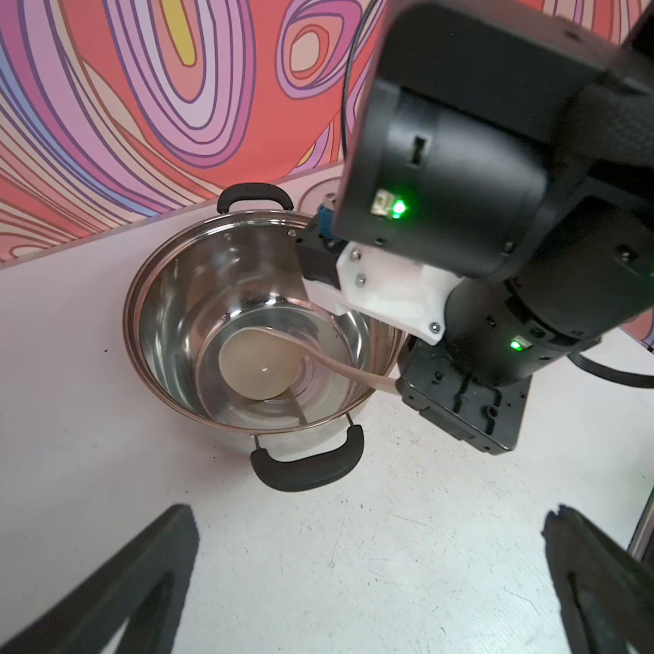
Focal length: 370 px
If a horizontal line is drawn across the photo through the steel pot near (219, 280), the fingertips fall below it.
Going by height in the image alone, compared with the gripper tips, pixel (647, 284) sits higher.
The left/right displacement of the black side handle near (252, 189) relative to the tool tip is 0.145m to the left.
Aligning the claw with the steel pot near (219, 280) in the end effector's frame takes 0.176m to the left and 0.063m down.
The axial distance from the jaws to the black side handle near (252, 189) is 0.400m.
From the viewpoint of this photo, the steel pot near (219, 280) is 0.421m away.
